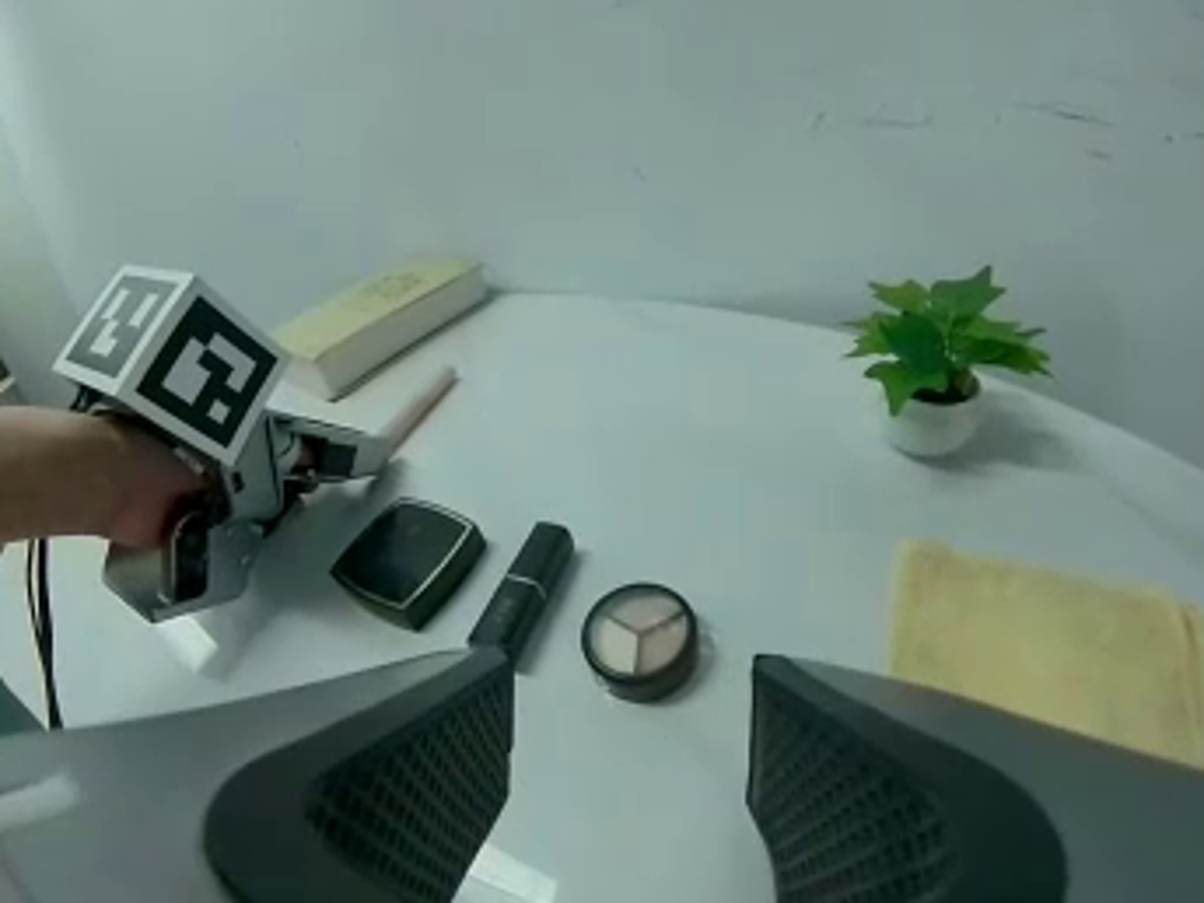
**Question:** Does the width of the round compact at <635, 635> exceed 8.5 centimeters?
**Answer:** No.

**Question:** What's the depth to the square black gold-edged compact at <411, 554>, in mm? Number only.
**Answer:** 262

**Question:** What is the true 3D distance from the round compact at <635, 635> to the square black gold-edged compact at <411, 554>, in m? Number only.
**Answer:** 0.129

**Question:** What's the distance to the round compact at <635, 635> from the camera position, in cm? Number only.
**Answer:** 21.6

